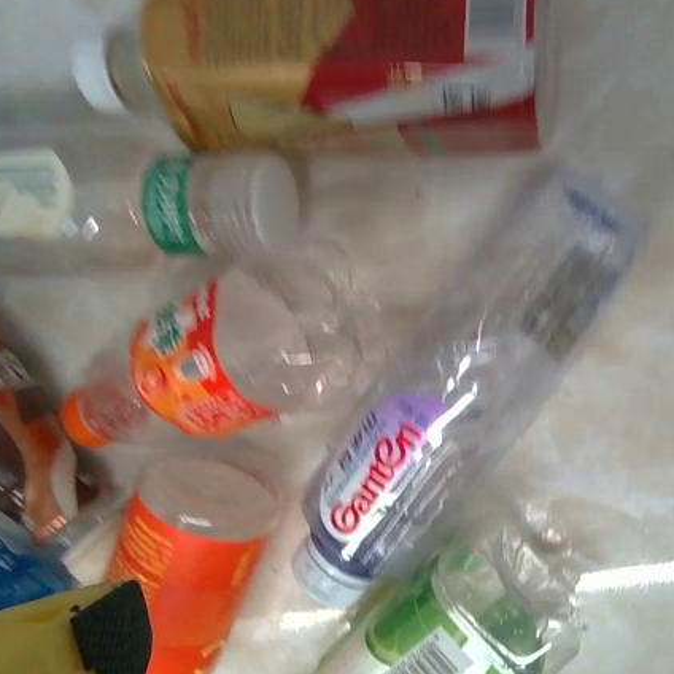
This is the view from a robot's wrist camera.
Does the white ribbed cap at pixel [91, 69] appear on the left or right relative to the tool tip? My answer: left.
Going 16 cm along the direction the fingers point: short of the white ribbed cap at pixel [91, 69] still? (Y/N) Y
